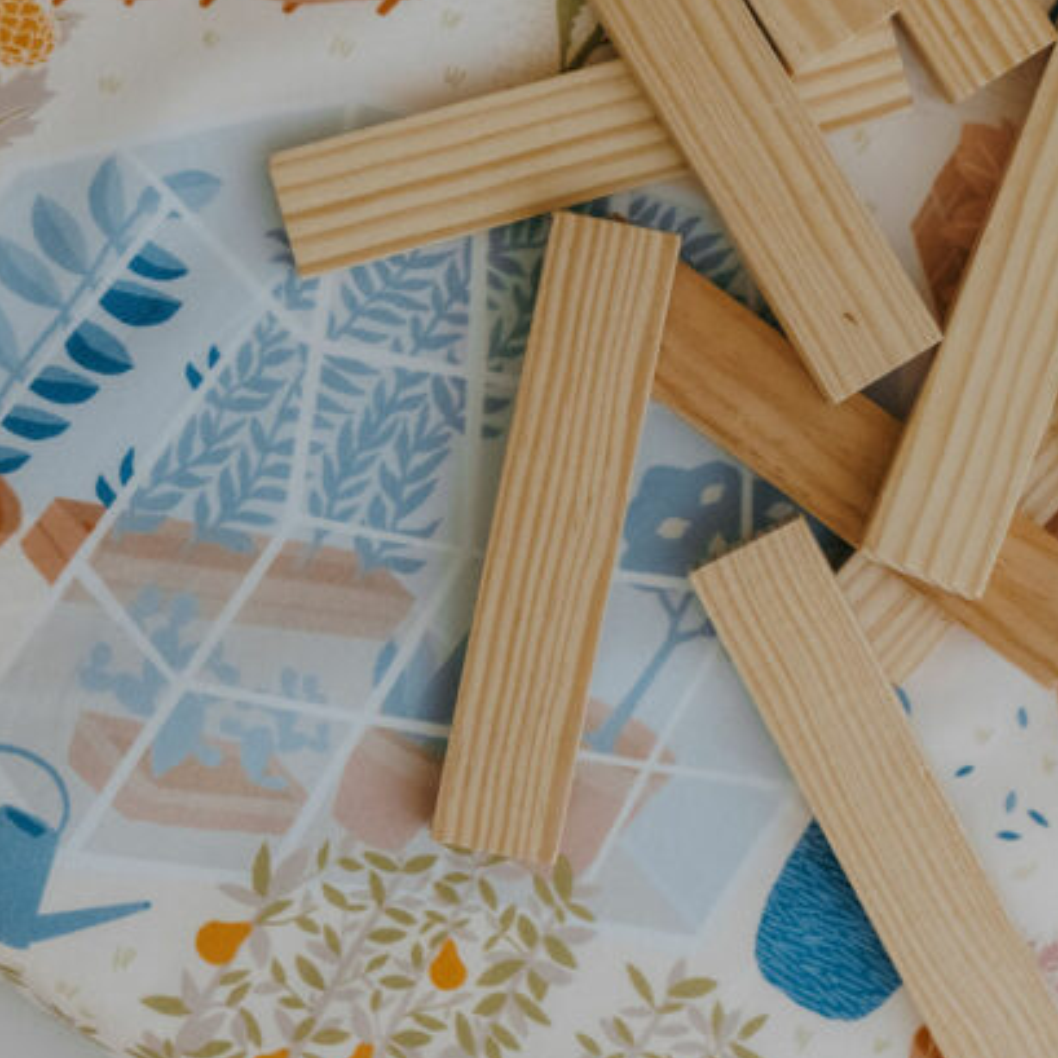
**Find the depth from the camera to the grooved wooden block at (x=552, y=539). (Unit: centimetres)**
Close to 46.2 cm.

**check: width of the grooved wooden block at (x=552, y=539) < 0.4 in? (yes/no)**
no

